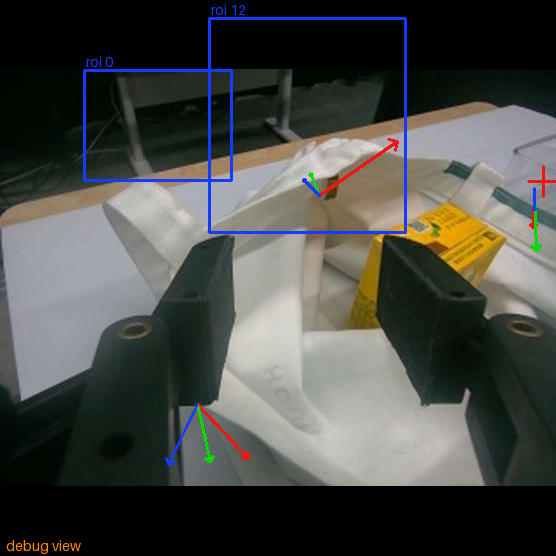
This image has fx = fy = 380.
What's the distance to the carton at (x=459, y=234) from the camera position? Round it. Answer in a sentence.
The carton at (x=459, y=234) is at a depth of 8 inches.
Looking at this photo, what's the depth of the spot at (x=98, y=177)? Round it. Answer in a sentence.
The spot at (x=98, y=177) lies at roughly 64 inches from the camera.
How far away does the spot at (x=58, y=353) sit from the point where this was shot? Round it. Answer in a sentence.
In camera coordinates, the spot at (x=58, y=353) has a depth of 10 inches.
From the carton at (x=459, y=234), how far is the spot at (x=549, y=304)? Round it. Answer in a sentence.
The direct distance between the carton at (x=459, y=234) and the spot at (x=549, y=304) works out to 4 inches.
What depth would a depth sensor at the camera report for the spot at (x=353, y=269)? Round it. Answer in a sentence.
Along the camera's viewing axis, the spot at (x=353, y=269) is 12 inches out.
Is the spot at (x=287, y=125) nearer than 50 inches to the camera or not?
No
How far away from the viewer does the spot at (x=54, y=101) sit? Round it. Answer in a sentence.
The spot at (x=54, y=101) has a depth from the camera of 65 inches.
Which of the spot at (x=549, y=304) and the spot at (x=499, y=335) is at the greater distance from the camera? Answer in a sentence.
Given the spot at (x=549, y=304) and the spot at (x=499, y=335), the farther one from the lens is the spot at (x=549, y=304).
